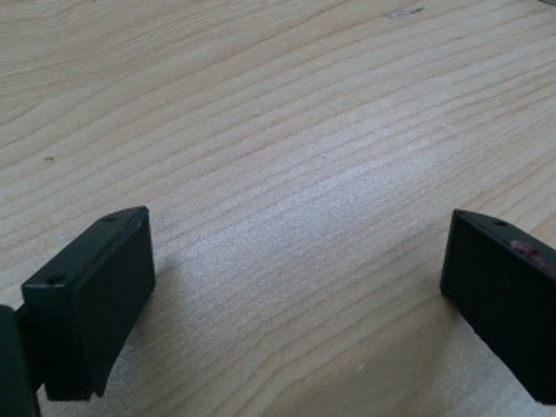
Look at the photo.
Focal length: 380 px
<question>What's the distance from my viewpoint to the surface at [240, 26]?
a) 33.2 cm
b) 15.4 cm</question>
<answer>b</answer>
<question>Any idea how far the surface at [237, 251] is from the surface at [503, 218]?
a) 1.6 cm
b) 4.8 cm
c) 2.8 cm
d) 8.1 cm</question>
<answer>d</answer>
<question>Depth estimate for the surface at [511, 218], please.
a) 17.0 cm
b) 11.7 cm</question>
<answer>b</answer>
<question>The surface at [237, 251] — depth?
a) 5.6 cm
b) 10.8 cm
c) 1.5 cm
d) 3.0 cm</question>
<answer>b</answer>
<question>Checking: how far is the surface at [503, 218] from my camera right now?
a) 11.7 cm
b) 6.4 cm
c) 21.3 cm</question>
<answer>a</answer>
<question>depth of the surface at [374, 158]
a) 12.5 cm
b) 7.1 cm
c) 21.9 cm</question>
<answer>a</answer>
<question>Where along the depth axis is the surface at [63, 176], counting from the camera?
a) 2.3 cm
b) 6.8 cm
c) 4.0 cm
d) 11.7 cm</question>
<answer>d</answer>
